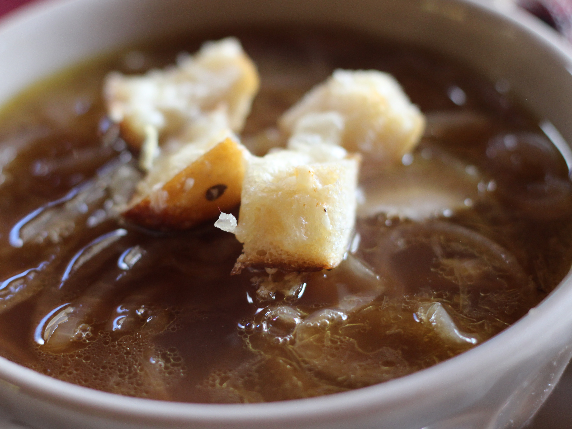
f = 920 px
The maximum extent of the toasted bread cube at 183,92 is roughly 2.7 cm.
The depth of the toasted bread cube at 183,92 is 16.4 cm.
